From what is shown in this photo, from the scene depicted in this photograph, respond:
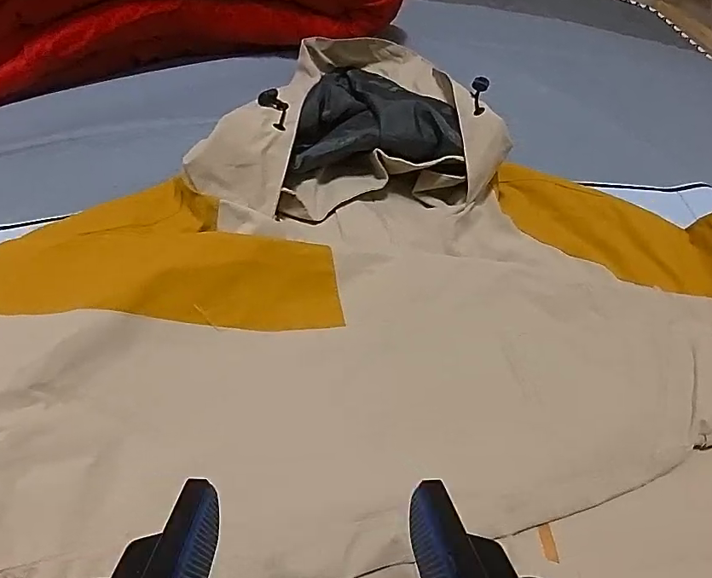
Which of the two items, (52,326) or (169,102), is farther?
(169,102)

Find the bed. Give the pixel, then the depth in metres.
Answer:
[570,60], 0.689 metres

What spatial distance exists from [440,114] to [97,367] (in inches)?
11.79

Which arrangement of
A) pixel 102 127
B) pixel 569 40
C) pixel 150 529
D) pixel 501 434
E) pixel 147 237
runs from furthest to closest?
pixel 569 40 → pixel 102 127 → pixel 147 237 → pixel 501 434 → pixel 150 529

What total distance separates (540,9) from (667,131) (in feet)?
1.34

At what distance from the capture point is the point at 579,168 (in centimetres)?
49.1

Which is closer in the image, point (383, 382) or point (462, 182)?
point (383, 382)

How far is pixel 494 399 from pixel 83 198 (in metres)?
0.37

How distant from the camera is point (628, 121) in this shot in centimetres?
58.3

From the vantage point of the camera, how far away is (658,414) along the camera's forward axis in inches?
11.76

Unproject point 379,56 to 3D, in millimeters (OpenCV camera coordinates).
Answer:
(30, -261, 551)

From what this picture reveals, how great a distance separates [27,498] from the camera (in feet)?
0.73

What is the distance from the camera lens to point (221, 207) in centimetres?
35.2

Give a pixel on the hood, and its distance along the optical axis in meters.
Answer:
[367, 137], 0.386 meters

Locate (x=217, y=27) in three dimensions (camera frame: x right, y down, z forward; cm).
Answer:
(-15.2, -30.9, 54.6)

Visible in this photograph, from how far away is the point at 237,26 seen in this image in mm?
550

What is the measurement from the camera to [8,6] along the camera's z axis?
0.43 m

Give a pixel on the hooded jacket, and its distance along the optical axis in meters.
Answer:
(316, 376), 0.294 meters

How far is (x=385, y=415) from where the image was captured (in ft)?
0.93

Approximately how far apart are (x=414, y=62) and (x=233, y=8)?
21.5 centimetres
